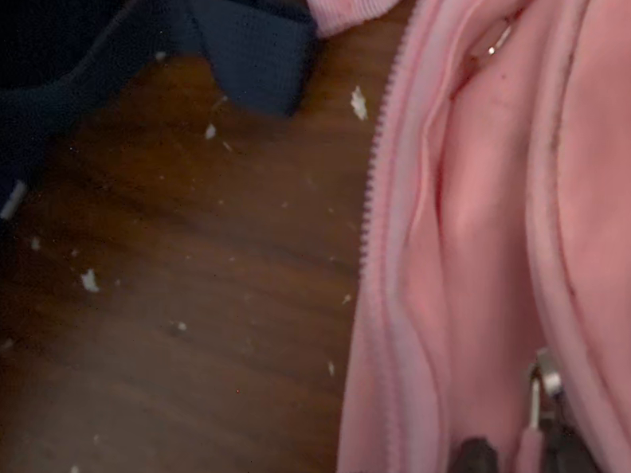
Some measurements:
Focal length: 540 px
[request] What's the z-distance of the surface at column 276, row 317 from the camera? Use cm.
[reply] 18.0 cm.
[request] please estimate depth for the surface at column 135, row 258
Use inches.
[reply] 8.0 in.
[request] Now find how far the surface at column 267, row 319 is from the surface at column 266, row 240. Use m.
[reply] 0.023 m.
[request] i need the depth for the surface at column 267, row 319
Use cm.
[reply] 18.1 cm.
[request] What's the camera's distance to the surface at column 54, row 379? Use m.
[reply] 0.214 m.
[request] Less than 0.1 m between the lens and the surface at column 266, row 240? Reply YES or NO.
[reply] NO.
